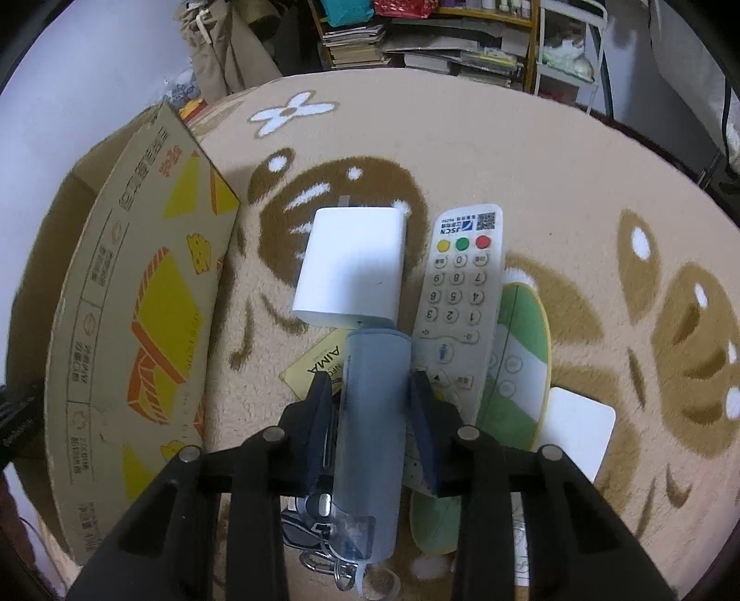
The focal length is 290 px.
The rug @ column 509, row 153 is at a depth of 7.0 inches.
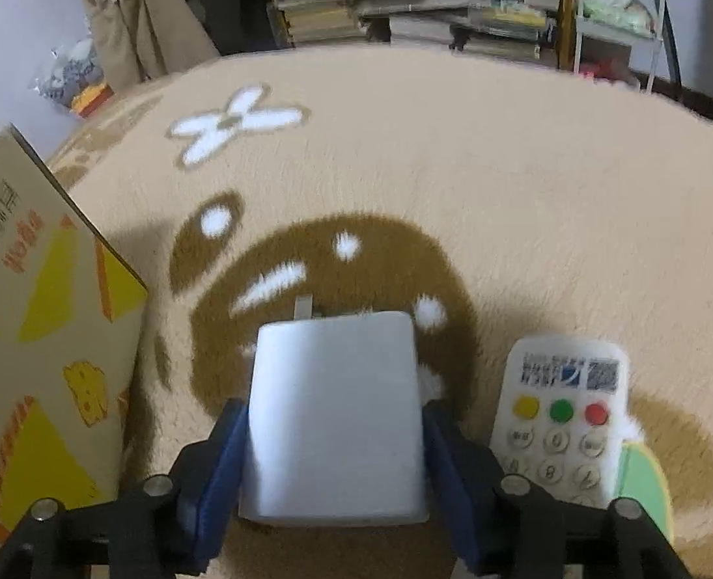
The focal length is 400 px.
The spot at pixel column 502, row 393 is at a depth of 4.7 inches.
